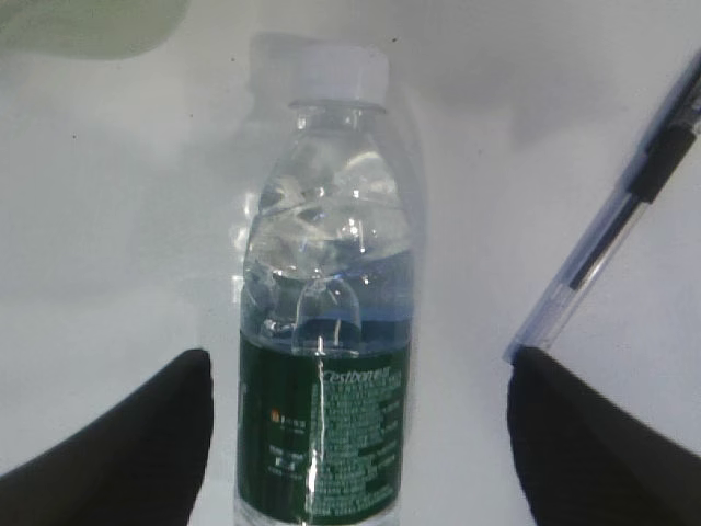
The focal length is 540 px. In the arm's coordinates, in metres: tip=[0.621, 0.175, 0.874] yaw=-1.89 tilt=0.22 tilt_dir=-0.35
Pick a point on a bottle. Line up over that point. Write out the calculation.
Bottle: pixel (326, 330)
Spot straight below the gripper: (358, 328)
Offset right in the picture ≈ -0.010 m
Offset up in the picture ≈ 0.000 m
Picture right, in the arm's axes = (cos(yaw), sin(yaw)) = (cos(-1.89), sin(-1.89)) = (-0.314, -0.949)
Picture up, in the arm's axes = (-sin(yaw), cos(yaw)) = (0.949, -0.314)
Move = offset right × picture right + offset up × picture up = -0.010 × (-0.314, -0.949) + 0.000 × (0.949, -0.314) = (0.003, 0.009) m
Goal = tip + move = (0.621, 0.175) + (0.003, 0.009) = (0.624, 0.184) m
Length of the move = √(0.003² + 0.009²) = 0.009 m
Lined up already (within 0.02 m)? 0.009 < 0.02, so yes
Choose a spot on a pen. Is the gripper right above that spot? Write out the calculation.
Pen: pixel (613, 230)
Spot straight below the gripper: (358, 328)
Offset right in the picture ≈ 0.101 m
Offset up in the picture ≈ 0.023 m
Picture right, in the arm's axes = (cos(yaw), sin(yaw)) = (cos(-1.89), sin(-1.89)) = (-0.314, -0.949)
Picture up, in the arm's axes = (-sin(yaw), cos(yaw)) = (0.949, -0.314)
Move = offset right × picture right + offset up × picture up = 0.101 × (-0.314, -0.949) + 0.023 × (0.949, -0.314) = (-0.010, -0.103) m
Goal = tip + move = (0.621, 0.175) + (-0.010, -0.103) = (0.611, 0.072) m
Length of the move = √((-0.010)² + (-0.103)²) = 0.103 m
Lined up (within 0.02 m)? 0.103 ≥ 0.02, so no
